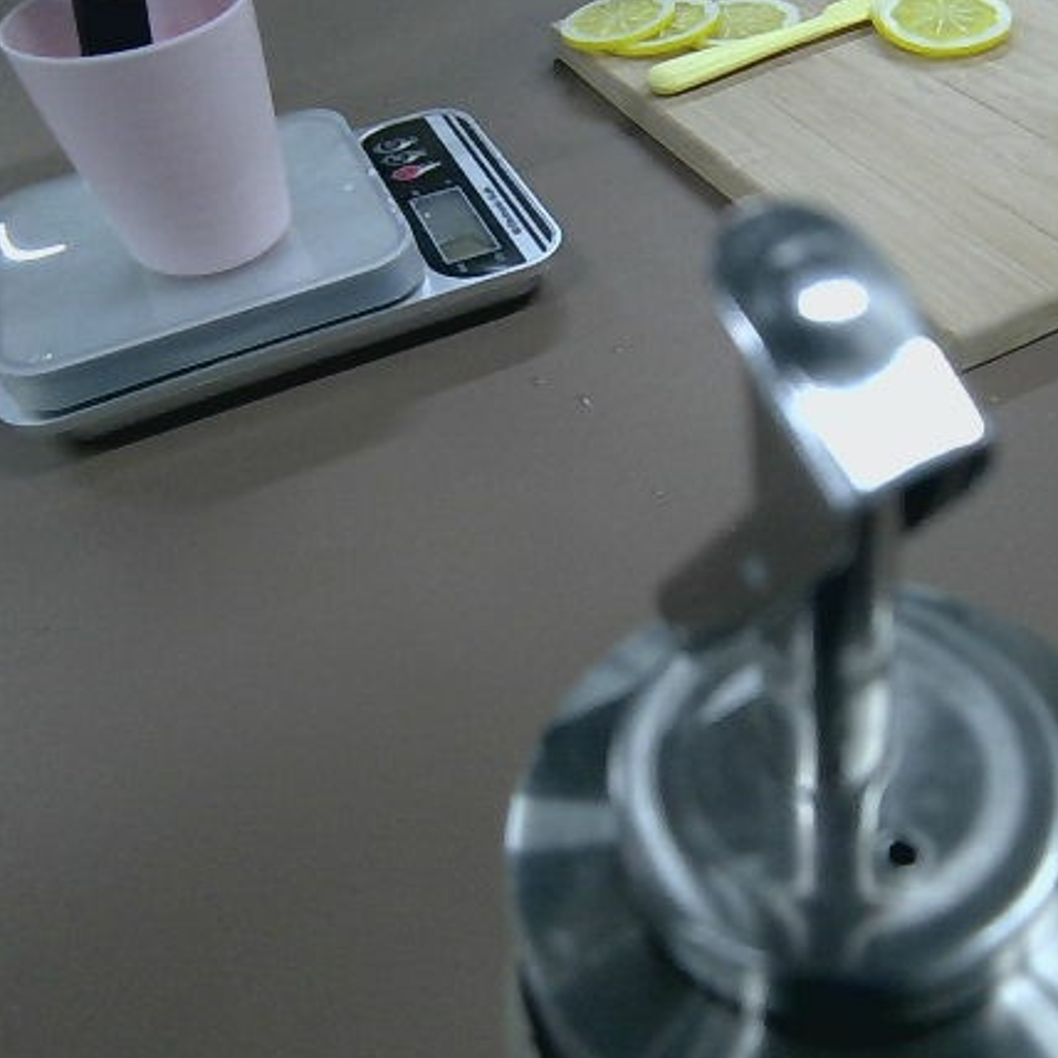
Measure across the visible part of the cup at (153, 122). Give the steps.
Real size ≈ 6.5 cm
Endpoints: (60, 141), (271, 99)
Size in pixels = √((271 − 60)² + (141 − 99)²) = 215 px
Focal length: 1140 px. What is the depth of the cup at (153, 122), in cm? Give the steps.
Distance = focal length × real size / size in pixels = 1140 × 6.5 / 215 = 34.5 cm
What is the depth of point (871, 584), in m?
0.08
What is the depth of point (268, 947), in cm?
25.8
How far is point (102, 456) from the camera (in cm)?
39.4
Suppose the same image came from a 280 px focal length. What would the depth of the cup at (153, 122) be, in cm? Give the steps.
Distance = focal length × real size / size in pixels = 280 × 6.5 / 215 = 8.5 cm
